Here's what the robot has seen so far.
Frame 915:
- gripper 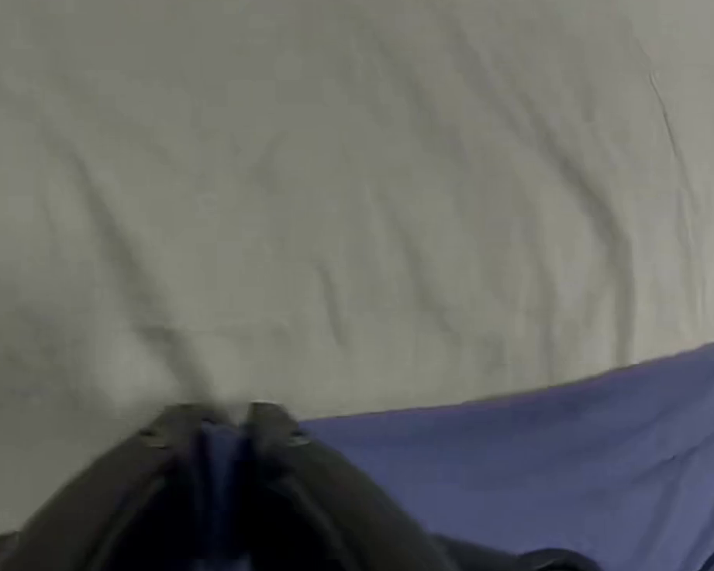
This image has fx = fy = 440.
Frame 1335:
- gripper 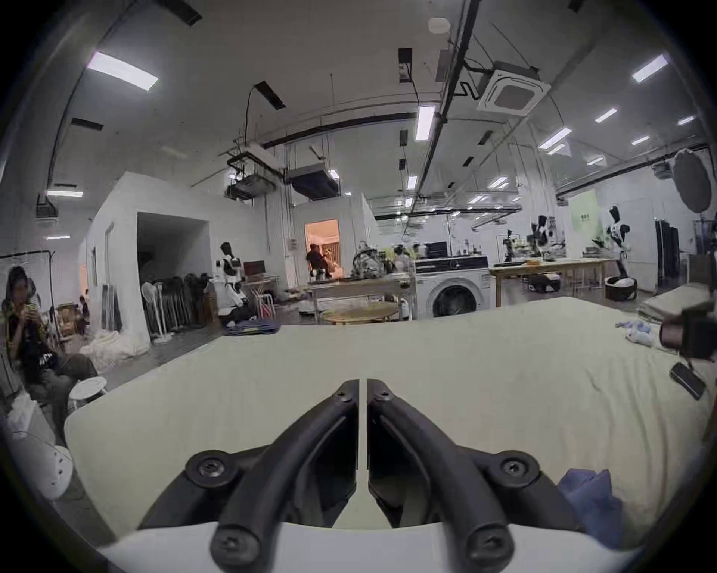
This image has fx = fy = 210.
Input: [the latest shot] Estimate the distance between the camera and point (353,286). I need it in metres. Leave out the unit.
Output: 1.680
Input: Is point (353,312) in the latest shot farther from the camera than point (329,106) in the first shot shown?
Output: Yes
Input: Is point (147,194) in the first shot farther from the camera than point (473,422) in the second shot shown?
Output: No
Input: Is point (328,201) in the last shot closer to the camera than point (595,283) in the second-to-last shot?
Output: No
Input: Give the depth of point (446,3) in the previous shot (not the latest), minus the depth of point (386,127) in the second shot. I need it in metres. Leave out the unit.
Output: -5.298
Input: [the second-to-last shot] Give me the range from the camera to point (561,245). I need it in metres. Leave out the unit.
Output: 0.185
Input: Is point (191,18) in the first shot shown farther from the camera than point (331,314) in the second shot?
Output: No
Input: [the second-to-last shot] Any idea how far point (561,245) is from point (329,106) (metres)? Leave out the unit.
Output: 0.115
